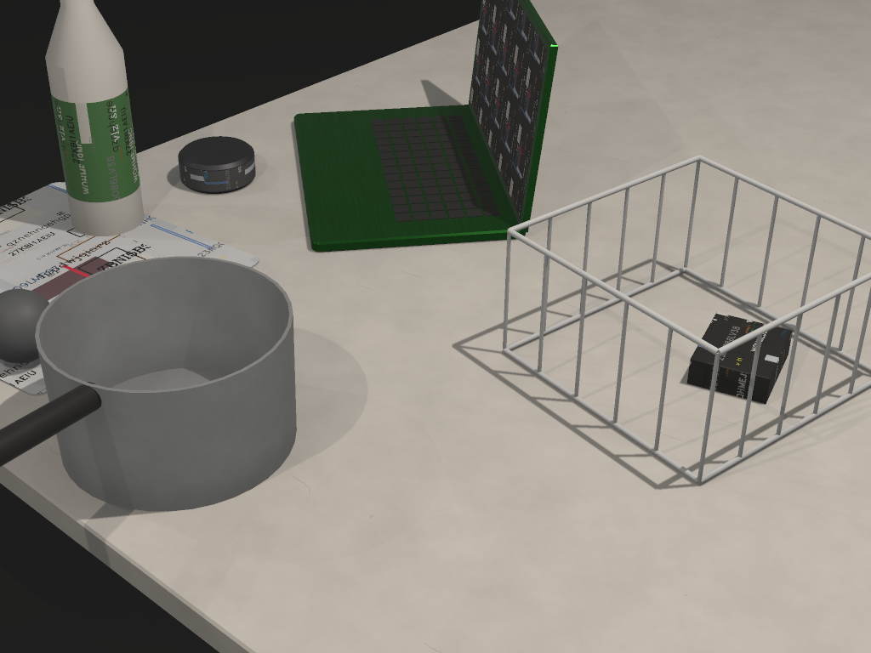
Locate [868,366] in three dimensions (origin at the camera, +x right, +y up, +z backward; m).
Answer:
(0.389, -0.035, -1.191)

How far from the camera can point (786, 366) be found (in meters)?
1.201

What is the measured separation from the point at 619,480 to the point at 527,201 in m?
0.403

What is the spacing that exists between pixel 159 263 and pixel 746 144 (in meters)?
0.785

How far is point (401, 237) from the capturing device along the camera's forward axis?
1375 millimetres

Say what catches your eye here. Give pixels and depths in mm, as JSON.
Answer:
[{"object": "pot", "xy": [160, 349], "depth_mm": 1171}, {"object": "ball", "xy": [19, 325], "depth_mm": 1153}]

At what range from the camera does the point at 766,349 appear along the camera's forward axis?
3.854ft

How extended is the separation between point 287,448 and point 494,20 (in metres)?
0.659

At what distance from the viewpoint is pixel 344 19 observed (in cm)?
395.1

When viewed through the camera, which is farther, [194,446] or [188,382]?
[188,382]

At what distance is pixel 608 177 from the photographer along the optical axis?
1521 millimetres

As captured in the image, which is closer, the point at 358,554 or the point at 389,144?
the point at 358,554

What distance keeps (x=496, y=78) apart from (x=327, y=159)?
21.5 centimetres

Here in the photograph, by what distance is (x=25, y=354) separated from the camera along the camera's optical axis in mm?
1166

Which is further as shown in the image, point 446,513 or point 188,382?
point 188,382

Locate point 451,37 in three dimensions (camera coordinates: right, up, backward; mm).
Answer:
(22, 412, -1894)

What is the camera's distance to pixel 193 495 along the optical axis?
3.358ft

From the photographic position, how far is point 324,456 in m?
1.087
